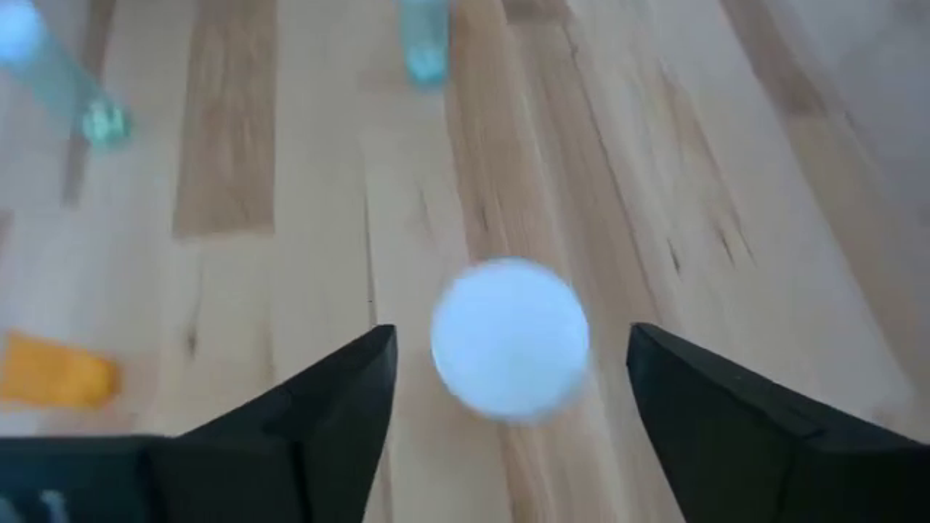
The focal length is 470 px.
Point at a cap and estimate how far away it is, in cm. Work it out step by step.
Pixel: (510, 336)
Edge pixels: (510, 257), (510, 422)
Size in pixels = 422 - 257 = 165 px
Physical size ~ 4.6 cm
Depth = focal length * physical size / size in pixels = 470 * 4.6 / 165 = 13.1 cm
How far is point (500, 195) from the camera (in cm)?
22.6
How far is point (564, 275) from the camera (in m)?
0.211
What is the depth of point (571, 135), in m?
0.241
